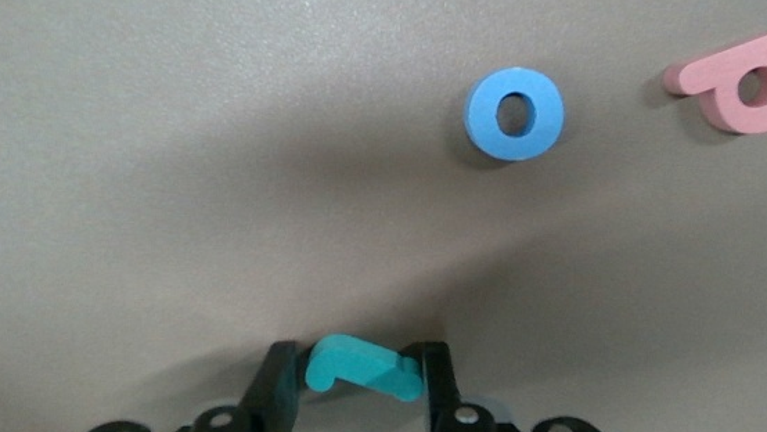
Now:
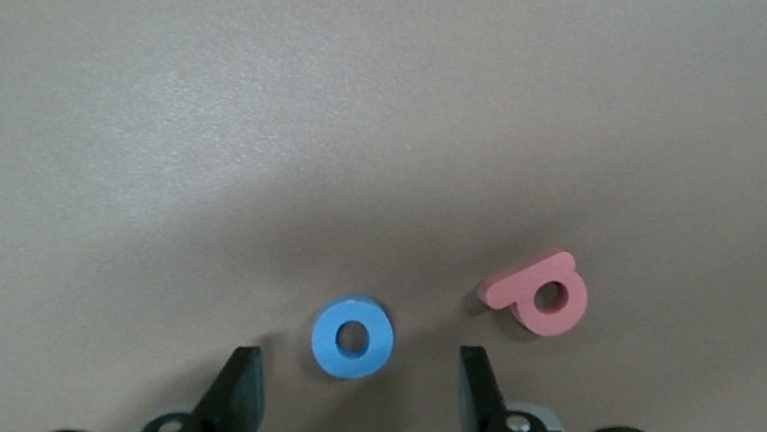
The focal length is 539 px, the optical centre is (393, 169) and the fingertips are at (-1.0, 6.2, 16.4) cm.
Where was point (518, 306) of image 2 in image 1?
[717, 94]
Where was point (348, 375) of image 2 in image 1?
[508, 157]
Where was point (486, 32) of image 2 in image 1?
out of view
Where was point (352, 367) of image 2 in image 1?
[514, 148]
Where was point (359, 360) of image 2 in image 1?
[522, 140]
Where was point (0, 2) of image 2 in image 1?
out of view
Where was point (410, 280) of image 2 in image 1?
[584, 58]
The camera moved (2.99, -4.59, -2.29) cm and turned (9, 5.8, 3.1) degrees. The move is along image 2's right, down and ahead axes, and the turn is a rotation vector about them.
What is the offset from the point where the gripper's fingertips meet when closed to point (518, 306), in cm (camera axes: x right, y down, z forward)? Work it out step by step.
Same point in image 1: (717, 94)
Lens distortion: small
Without the rotation = (717, 94) rotated by (-9, -5.8, -3.1) degrees = (642, 166)
Disparity in y = 166 - 306 = -140 px
Pixels from centre = 166 - 169 = -3 px
Depth = (focal length * move down - pixels from centre * move ahead) / disparity = (539 * (-4.59) - (-3) * (-2.29)) / (-140) = (-2474.01 - 6.87) / (-140) = -2480.88 / (-140) = 17.7 cm
Right of the camera = (x - centre x) * depth / focal length = (518 - 393) * 17.7 / 539 = 4.1 cm
Down from the camera = (y - centre y) * depth / focal length = (306 - 169) * 17.7 / 539 = 4.5 cm
Offset = (right, down, depth) - fingertips = (4.1, 4.5, 17.7) - (-1.0, 6.2, 16.4) = (5.1, -1.7, 1.3) cm
Is that point where the fingertips would close? no
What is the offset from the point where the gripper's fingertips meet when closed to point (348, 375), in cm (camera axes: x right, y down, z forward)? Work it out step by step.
Same point in image 1: (508, 157)
Lens distortion: small
Without the rotation = (508, 157) rotated by (-9, -5.8, -3.1) degrees = (454, 237)
Disparity in y = 237 - 375 = -138 px
Pixels from centre = 237 - 169 = 68 px
Depth = (focal length * move down - pixels from centre * move ahead) / disparity = (539 * (-4.59) - 68 * (-2.29)) / (-138) = (-2474.01 - (-155.72)) / (-138) = -2318.29 / (-138) = 16.8 cm
Right of the camera = (x - centre x) * depth / focal length = (348 - 393) * 16.8 / 539 = -1.4 cm
Down from the camera = (y - centre y) * depth / focal length = (375 - 169) * 16.8 / 539 = 6.4 cm
Offset = (right, down, depth) - fingertips = (-1.4, 6.4, 16.8) - (-1.0, 6.2, 16.4) = (-0.4, 0.2, 0.4) cm
Is that point where the fingertips would close? yes
